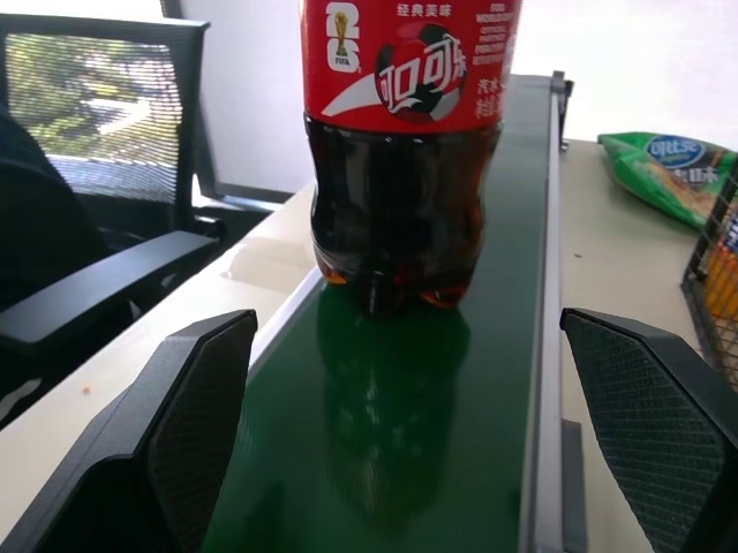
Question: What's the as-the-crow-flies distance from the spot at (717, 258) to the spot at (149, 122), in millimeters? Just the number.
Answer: 730

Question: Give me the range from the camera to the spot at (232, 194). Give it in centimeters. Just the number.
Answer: 106.2

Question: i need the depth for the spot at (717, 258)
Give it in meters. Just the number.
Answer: 0.264

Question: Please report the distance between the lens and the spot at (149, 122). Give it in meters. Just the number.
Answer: 0.696

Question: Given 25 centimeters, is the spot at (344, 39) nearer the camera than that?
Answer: Yes

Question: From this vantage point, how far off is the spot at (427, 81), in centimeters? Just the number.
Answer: 10.6

